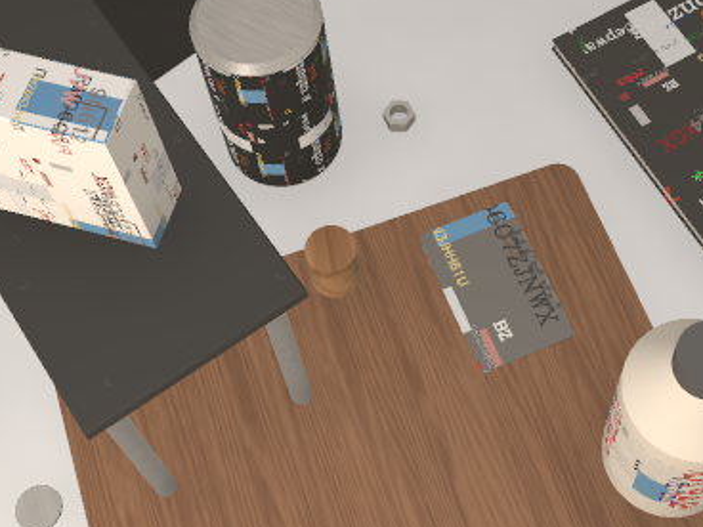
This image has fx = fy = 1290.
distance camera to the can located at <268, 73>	0.616 m.
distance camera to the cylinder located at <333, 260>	0.663 m.
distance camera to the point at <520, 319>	0.675 m.
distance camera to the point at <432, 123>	0.734 m.
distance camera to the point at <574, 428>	0.650 m.
